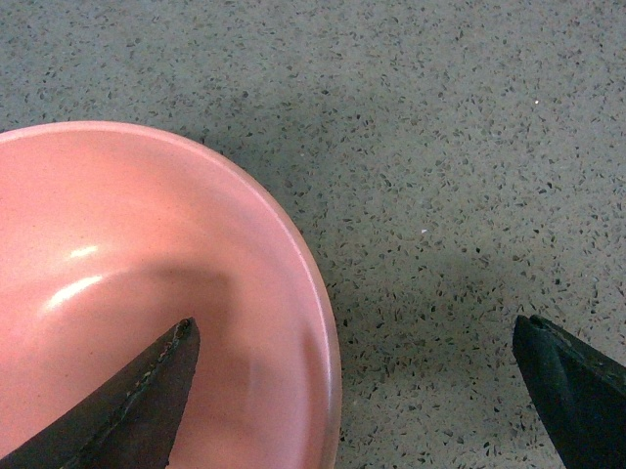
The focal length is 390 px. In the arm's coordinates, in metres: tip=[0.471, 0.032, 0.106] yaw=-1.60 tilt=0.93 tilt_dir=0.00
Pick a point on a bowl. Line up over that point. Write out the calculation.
Bowl: pixel (135, 232)
Where the gripper would land: (344, 326)
Error right in the picture ≈ -0.071 m
Error up in the picture ≈ 0.037 m
Picture right, in the arm's axes = (cos(yaw), sin(yaw)) = (cos(-1.60), sin(-1.60)) = (-0.029, -1.000)
Picture up, in the arm's axes = (-sin(yaw), cos(yaw)) = (1.000, -0.029)
Move = error right * picture right + error up * picture up = -0.071 * (-0.029, -1.000) + 0.037 * (1.000, -0.029) = (0.039, 0.070) m
Goal = tip + move = (0.471, 0.032) + (0.039, 0.070) = (0.510, 0.102) m
Length of the move = sqrt(0.039^2 + 0.070^2) = 0.080 m
Lined up already (within 0.02 m)? 0.080 >= 0.02, so no
